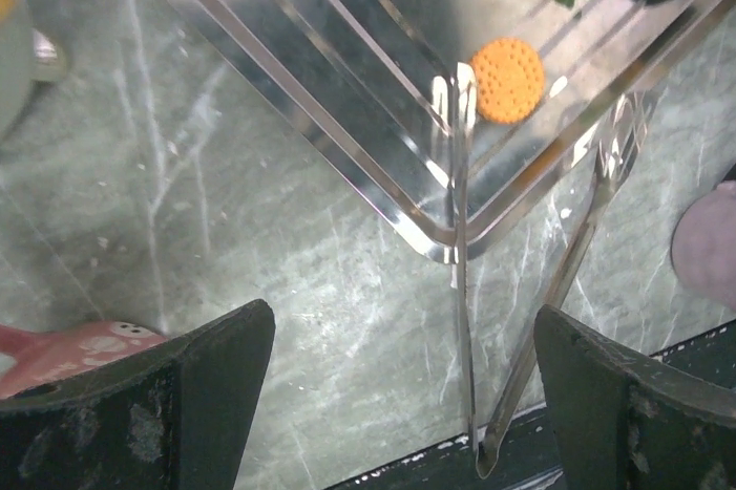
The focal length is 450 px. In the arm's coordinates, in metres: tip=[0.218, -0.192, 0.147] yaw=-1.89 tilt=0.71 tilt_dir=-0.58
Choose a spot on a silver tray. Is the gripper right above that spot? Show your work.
Silver tray: at (345, 60)
Going straight down, the gripper lands at: (362, 237)
Gap right in the image ≈ -0.008 m
Gap up in the image ≈ 0.104 m
Image right, in the arm's axes = (cos(yaw), sin(yaw)) = (cos(-1.89), sin(-1.89)) = (-0.314, -0.949)
Image up, in the arm's axes = (-sin(yaw), cos(yaw)) = (0.949, -0.314)
Move = gap right × image right + gap up × image up = -0.008 × (-0.314, -0.949) + 0.104 × (0.949, -0.314) = (0.101, -0.025) m
Target = tip + move = (0.218, -0.192) + (0.101, -0.025) = (0.319, -0.217) m
Length of the move = √(0.101² + (-0.025)²) = 0.104 m
Lined up (within 0.02 m)? 0.104 ≥ 0.02, so no
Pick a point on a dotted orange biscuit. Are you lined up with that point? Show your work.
Dotted orange biscuit: at (506, 63)
Going straight down, the gripper lands at: (362, 237)
Gap right in the image ≈ 0.086 m
Gap up in the image ≈ 0.105 m
Image right, in the arm's axes = (cos(yaw), sin(yaw)) = (cos(-1.89), sin(-1.89)) = (-0.314, -0.949)
Image up, in the arm's axes = (-sin(yaw), cos(yaw)) = (0.949, -0.314)
Move = gap right × image right + gap up × image up = 0.086 × (-0.314, -0.949) + 0.105 × (0.949, -0.314) = (0.073, -0.115) m
Target = tip + move = (0.218, -0.192) + (0.073, -0.115) = (0.291, -0.307) m
Length of the move = √(0.073² + (-0.115)²) = 0.136 m
Lined up (within 0.02 m)? 0.136 ≥ 0.02, so no
